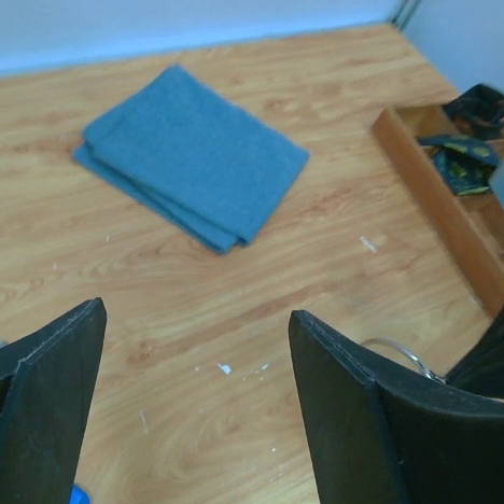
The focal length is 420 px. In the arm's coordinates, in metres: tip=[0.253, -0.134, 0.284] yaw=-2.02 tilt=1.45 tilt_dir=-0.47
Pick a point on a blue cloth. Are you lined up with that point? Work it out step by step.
Blue cloth: at (179, 148)
Where the gripper would land if it went straight down: (150, 445)
Error right in the image ≈ 0.006 m
Error up in the image ≈ 0.348 m
Image right, in the arm's axes = (cos(yaw), sin(yaw)) = (cos(-2.02), sin(-2.02)) = (-0.434, -0.901)
Image up, in the arm's axes = (-sin(yaw), cos(yaw)) = (0.901, -0.434)
Move = error right × image right + error up × image up = 0.006 × (-0.434, -0.901) + 0.348 × (0.901, -0.434) = (0.311, -0.156) m
Target = tip + move = (0.253, -0.134) + (0.311, -0.156) = (0.564, -0.290) m
Distance to move = √(0.311² + (-0.156)²) = 0.348 m
Lined up (within 0.02 m)? 0.348 ≥ 0.02, so no
